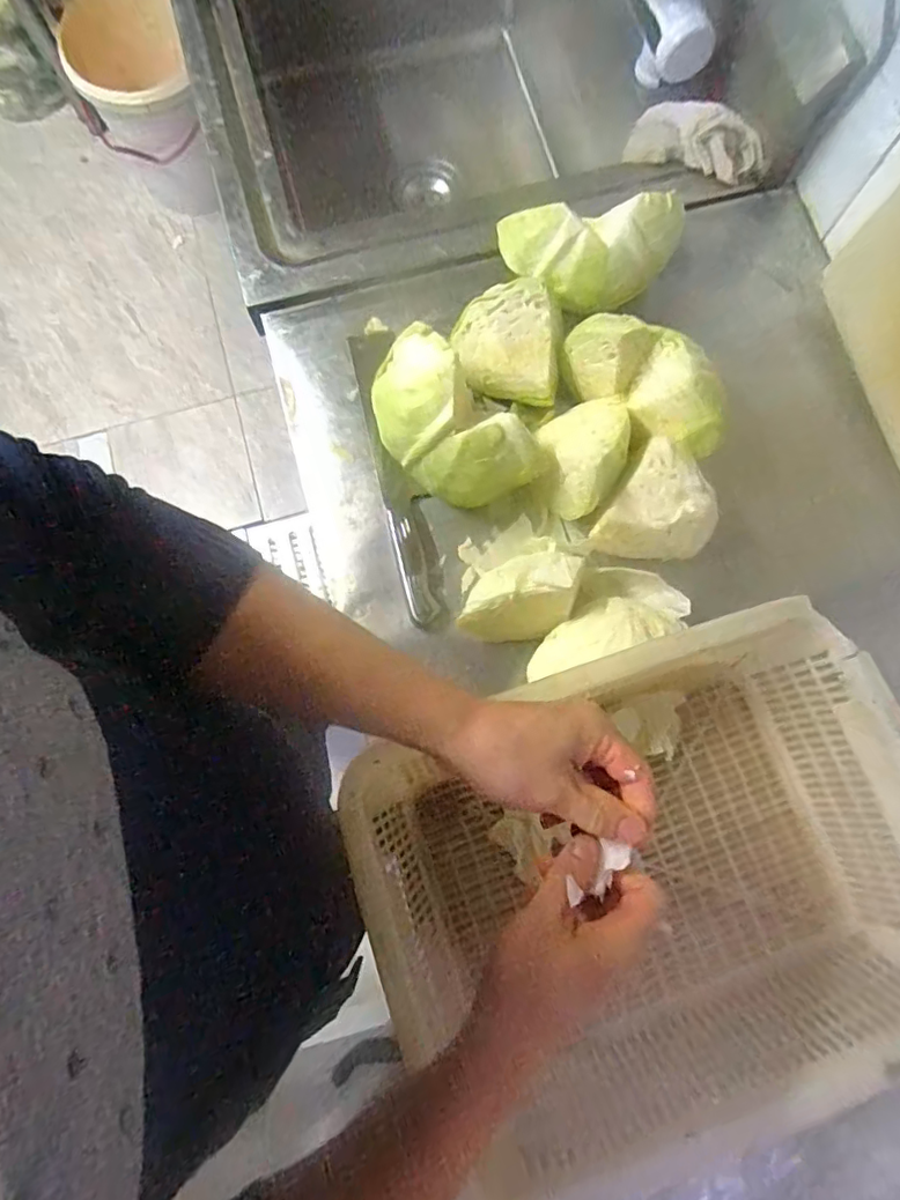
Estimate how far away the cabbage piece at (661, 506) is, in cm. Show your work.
Opposite edges: (668, 439), (596, 553)
True size ≈ 12.0 cm
Apparent size = √((668 - 596)² + (553 - 439)²) = 135 px
Focal length ≈ 660 px
Distance = focal length · true size / apparent size = 660 · 12.0 / 135 = 58.7 cm
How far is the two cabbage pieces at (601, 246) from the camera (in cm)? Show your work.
Opposite edges: (497, 244), (684, 221)
True size ≈ 17.8 cm
Apparent size = √((684 - 497)² + (244 - 221)²) = 188 px
Distance = focal length · true size / apparent size = 660 · 17.8 / 188 = 62.5 cm
